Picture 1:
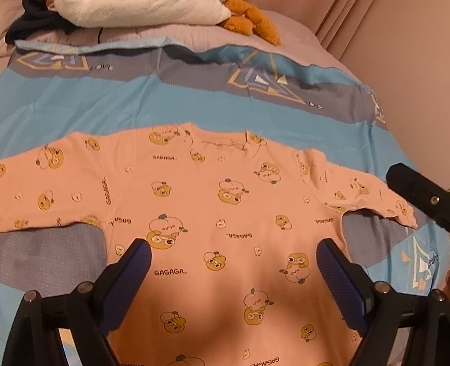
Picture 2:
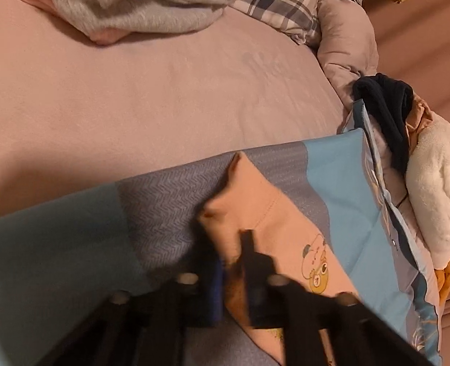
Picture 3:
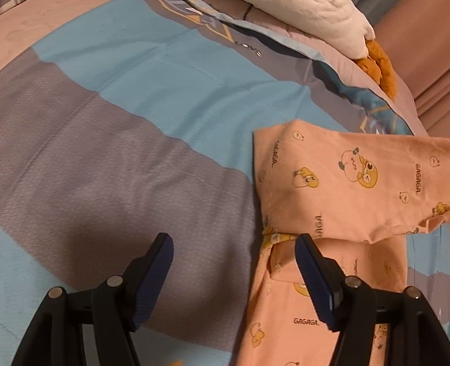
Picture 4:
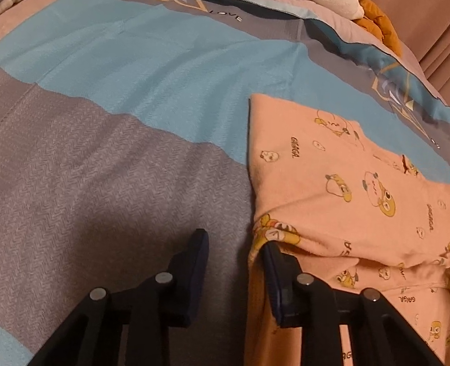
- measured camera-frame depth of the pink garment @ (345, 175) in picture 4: 16.9 cm
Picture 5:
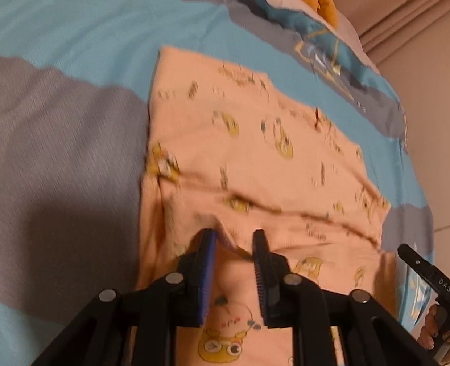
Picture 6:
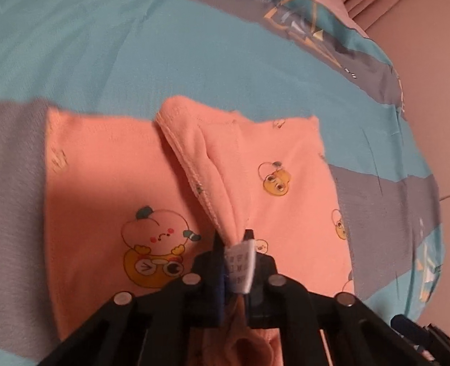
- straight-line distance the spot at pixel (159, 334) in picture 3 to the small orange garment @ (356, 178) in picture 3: 22.0 cm
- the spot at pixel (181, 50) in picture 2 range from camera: 17.4 cm
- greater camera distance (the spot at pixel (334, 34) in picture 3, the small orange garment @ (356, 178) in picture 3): the spot at pixel (334, 34) in picture 3
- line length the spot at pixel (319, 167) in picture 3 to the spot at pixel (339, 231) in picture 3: 6.3 cm
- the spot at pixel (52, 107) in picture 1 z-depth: 30.4 cm
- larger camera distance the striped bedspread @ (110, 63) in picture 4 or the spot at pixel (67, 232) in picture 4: the striped bedspread @ (110, 63) in picture 4
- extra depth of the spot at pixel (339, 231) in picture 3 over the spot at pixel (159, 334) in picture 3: 3.7 cm
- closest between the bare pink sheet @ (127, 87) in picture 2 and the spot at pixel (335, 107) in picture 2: the bare pink sheet @ (127, 87) in picture 2
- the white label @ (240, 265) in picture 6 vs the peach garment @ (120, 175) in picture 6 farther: the peach garment
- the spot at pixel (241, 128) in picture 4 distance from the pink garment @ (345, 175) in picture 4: 9.6 cm
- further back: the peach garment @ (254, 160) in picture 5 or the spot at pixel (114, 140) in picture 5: the peach garment @ (254, 160) in picture 5
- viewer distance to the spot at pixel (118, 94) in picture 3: 21.4 cm
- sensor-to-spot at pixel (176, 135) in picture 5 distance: 14.6 cm
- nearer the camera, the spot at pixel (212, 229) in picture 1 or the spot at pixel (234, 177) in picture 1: the spot at pixel (212, 229) in picture 1
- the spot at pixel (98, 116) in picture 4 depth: 13.9 cm
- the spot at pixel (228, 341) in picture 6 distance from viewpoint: 8.4 cm
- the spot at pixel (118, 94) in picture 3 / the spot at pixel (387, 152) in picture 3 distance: 29.6 cm
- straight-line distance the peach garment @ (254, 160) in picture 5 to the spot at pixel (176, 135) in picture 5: 6.8 cm
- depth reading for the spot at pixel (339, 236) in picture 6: 15.8 cm
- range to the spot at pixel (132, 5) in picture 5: 20.1 cm
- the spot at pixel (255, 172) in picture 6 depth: 14.6 cm
